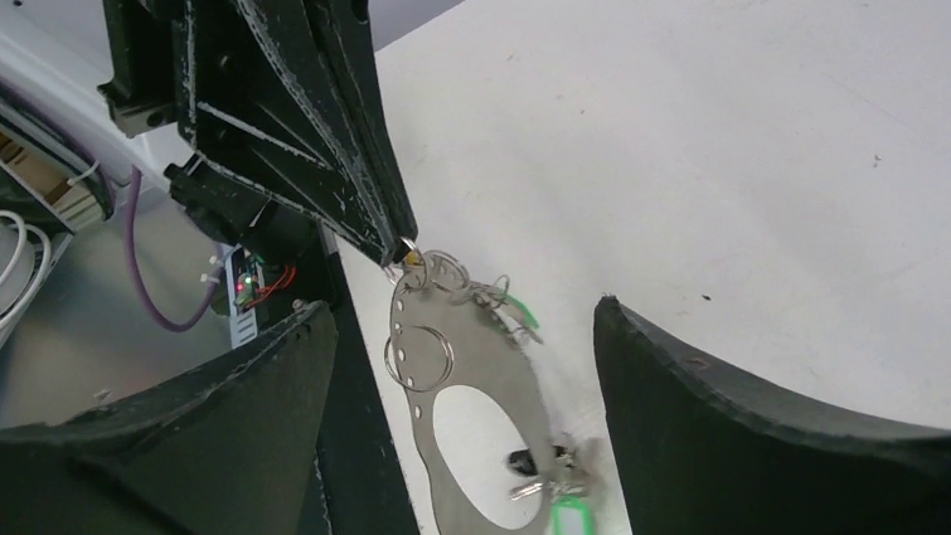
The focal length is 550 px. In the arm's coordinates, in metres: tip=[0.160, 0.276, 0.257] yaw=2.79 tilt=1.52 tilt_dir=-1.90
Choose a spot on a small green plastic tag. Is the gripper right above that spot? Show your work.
Small green plastic tag: pixel (572, 515)
Where the gripper would land: (605, 494)
Gap right in the image ≈ -0.021 m
Gap up in the image ≈ -0.011 m
Image right, in the arm's axes = (cos(yaw), sin(yaw)) = (cos(2.79), sin(2.79)) = (-0.939, 0.344)
Image up, in the arm's axes = (-sin(yaw), cos(yaw)) = (-0.344, -0.939)
Move = gap right × image right + gap up × image up = -0.021 × (-0.939, 0.344) + (-0.011) × (-0.344, -0.939) = (0.024, 0.003) m
New position = tip + move = (0.160, 0.276) + (0.024, 0.003) = (0.184, 0.279) m
Length of the move = √(0.024² + 0.003²) = 0.024 m
Lined up (within 0.02 m)? 0.024 ≥ 0.02, so no
